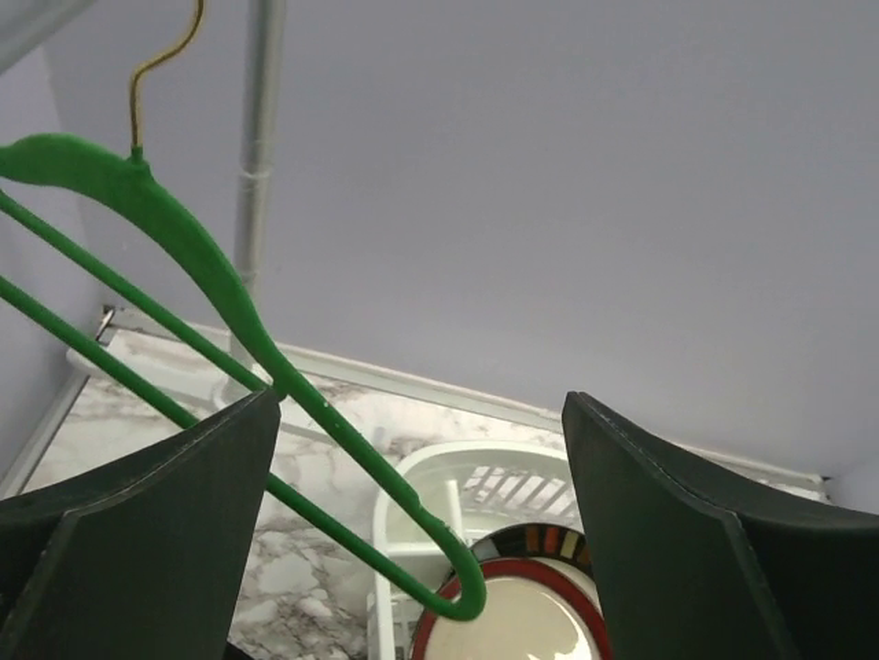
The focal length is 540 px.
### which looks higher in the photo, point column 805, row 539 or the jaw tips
The jaw tips

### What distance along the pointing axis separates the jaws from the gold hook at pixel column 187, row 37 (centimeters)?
Around 39.0 centimeters

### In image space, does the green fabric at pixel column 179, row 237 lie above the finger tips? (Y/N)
Y

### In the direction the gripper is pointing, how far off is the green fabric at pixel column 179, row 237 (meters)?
Around 0.058 meters

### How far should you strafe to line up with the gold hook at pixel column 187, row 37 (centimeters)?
Left: 20.5 centimeters

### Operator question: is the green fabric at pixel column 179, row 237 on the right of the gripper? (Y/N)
N

